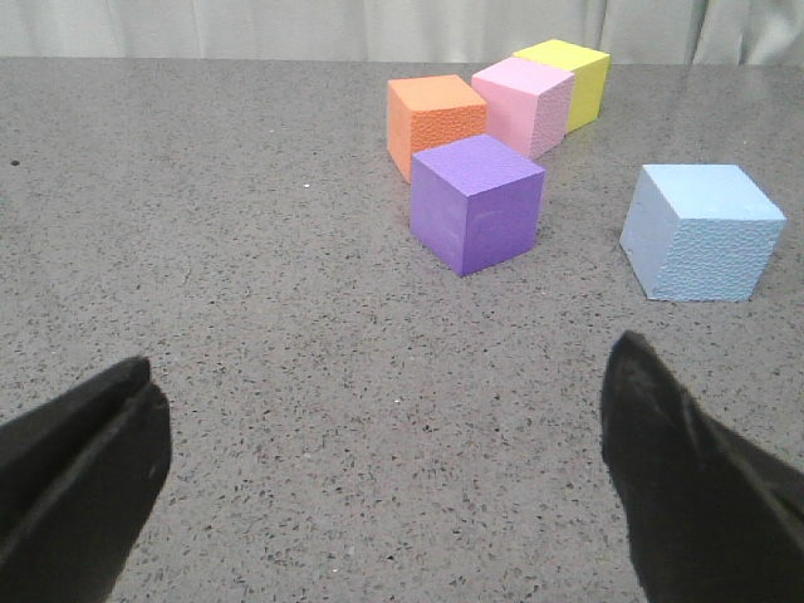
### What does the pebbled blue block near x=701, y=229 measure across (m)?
About 0.09 metres across.

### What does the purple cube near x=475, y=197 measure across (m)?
About 0.08 metres across.

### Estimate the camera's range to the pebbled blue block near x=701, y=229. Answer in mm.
Somewhere near 338 millimetres.

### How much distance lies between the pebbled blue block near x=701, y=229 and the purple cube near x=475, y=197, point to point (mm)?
It's about 124 millimetres.

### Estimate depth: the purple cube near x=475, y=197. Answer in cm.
Estimated at 35 centimetres.

